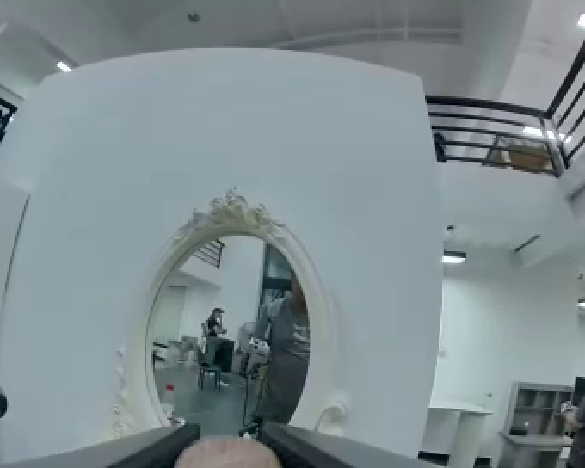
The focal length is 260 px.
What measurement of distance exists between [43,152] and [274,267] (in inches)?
69.93

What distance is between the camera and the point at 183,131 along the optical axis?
2.645ft

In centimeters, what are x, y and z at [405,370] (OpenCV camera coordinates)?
(23.1, 25.1, 45.8)

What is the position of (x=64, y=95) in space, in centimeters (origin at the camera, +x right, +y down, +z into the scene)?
(-158.6, -116.6, 146.9)

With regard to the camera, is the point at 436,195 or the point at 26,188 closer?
the point at 436,195

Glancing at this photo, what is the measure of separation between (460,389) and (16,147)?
5.09m

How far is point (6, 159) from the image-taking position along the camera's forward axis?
61.73 inches

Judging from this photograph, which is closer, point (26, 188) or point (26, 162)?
point (26, 188)

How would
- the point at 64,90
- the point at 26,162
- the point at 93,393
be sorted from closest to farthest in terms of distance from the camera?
the point at 93,393
the point at 26,162
the point at 64,90

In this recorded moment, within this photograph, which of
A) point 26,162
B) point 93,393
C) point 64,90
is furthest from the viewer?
point 64,90

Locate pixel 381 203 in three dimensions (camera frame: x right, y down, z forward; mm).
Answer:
(192, -68, 586)

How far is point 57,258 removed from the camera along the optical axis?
796 mm

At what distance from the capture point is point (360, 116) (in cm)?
68.6

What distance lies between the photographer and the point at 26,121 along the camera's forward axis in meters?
1.68

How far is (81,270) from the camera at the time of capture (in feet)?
2.35

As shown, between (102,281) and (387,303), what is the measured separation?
801mm

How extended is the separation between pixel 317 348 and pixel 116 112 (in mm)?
1281

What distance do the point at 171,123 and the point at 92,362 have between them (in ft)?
2.77

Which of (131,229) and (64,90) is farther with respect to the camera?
(64,90)

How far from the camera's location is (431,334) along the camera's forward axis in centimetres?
47.9

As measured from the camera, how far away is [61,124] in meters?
1.28

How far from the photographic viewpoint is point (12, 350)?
0.73 m

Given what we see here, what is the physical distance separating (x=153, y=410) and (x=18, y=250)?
1.36 meters
